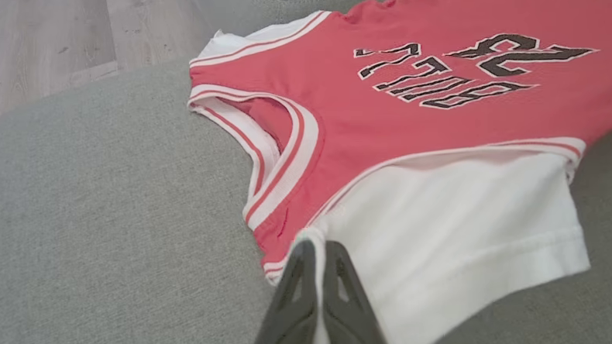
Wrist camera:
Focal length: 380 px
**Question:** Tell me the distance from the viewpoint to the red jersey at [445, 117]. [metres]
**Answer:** 0.252 m

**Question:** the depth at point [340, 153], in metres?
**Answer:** 0.246 m

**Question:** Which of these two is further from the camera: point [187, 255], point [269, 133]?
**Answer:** point [269, 133]

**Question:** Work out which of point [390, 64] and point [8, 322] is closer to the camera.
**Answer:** point [8, 322]

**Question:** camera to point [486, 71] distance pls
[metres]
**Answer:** 0.299 m

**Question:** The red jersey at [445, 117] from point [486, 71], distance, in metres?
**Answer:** 0.079 m

